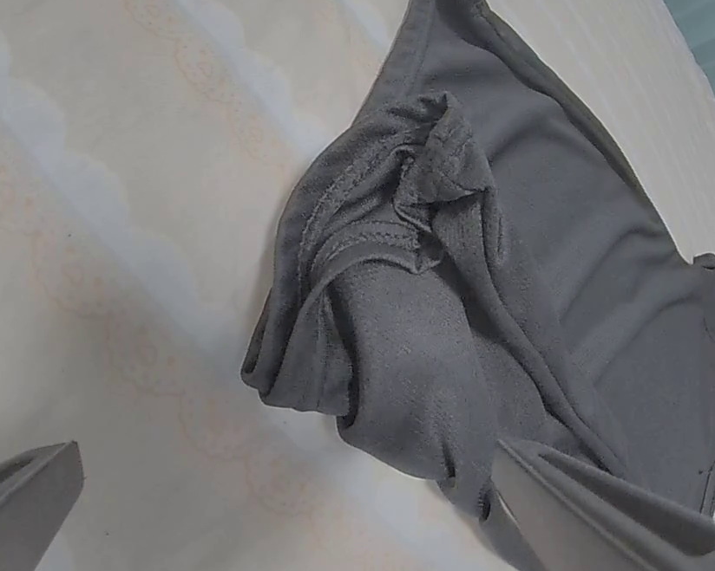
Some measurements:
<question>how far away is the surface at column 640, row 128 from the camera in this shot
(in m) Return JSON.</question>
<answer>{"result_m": 0.428}</answer>
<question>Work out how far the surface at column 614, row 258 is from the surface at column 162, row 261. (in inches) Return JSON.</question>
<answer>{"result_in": 11.5}</answer>
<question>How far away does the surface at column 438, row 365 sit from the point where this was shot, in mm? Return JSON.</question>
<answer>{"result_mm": 151}</answer>
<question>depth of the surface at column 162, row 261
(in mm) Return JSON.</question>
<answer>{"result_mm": 120}</answer>
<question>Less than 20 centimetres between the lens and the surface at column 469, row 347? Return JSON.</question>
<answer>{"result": true}</answer>
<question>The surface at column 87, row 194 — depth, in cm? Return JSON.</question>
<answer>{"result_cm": 10.8}</answer>
